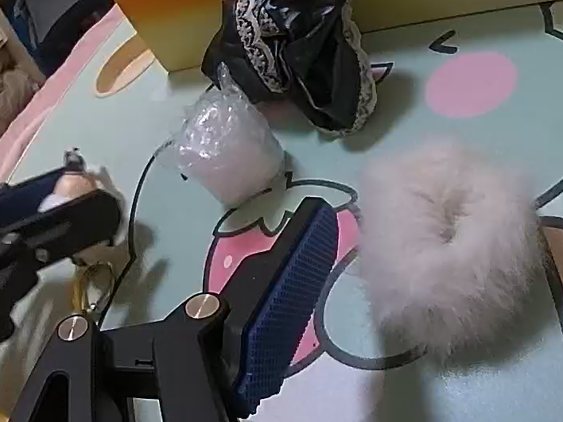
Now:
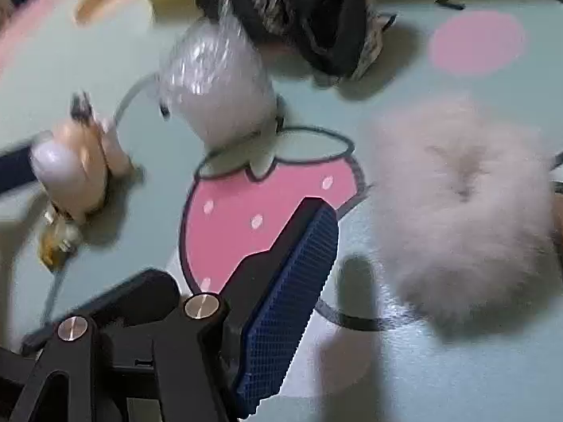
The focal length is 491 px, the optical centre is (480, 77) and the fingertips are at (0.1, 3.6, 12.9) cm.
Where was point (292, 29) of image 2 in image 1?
[291, 88]
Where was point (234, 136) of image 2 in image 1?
[246, 194]
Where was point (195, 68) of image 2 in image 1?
[202, 134]
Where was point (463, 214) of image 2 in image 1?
[441, 256]
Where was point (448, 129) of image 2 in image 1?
[434, 174]
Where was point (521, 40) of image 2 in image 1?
[512, 77]
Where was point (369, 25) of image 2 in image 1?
[362, 79]
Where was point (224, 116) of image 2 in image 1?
[234, 176]
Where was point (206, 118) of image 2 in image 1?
[217, 180]
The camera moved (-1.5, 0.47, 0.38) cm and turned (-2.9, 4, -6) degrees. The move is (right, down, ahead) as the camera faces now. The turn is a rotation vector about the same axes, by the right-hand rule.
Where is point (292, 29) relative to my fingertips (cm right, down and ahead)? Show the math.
Match in image 1: (291, 88)
Lens distortion: small
Corrected for the turn = (291, 88) rotated by (2.9, -4, 6) degrees = (251, 41)
Shift in x = 251 - 292 = -41 px
Pixels from centre = 251 - 480 = -229 px
Depth = (focal length * move right - pixels from centre * move ahead) / shift = (491 * (-1.5) - (-229) * 0.38) / (-41) = (-736.5 - (-87.02)) / (-41) = -649.48 / (-41) = 15.8 cm
Right of the camera ≈ -6.4 cm
Down from the camera ≈ -1.7 cm
From the fingertips = (right, down, depth) - fingertips = (-6.4, -1.7, 15.8) - (0.1, 3.6, 12.9) = (-6.5, -5.3, 2.9) cm
Between the fingers? no
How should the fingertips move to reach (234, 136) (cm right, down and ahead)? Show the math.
Match in image 1: (246, 194)
Lens distortion: too large to triangulate
Depth by eye ≈ 14.7 cm
Right of the camera ≈ -8.1 cm
Down from the camera ≈ 1.9 cm
From the fingertips = (right, down, depth) - fingertips = (-8.1, 1.9, 14.7) - (0.1, 3.6, 12.9) = (-8.2, -1.7, 1.8) cm
Between the fingers? no
